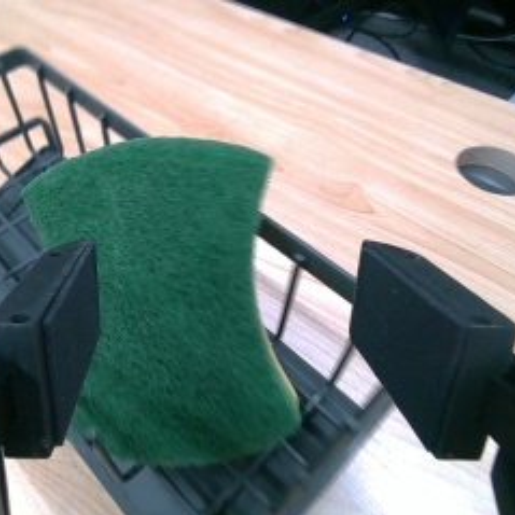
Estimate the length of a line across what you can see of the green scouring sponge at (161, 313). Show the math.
Physical size ≈ 9.9 cm
Edges: (142, 138), (179, 465)
Size in pixels = √((179 - 142)² + (465 - 138)²) = 329 px
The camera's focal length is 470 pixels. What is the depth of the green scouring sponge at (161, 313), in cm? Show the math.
Depth = focal length · physical size / size in pixels = 470 · 9.9 / 329 = 14.1 cm
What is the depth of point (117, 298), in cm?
14.1
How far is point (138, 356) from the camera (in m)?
0.141
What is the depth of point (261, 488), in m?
0.174
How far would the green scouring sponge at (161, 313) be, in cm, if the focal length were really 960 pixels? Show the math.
Depth = focal length · physical size / size in pixels = 960 · 9.9 / 329 = 28.9 cm
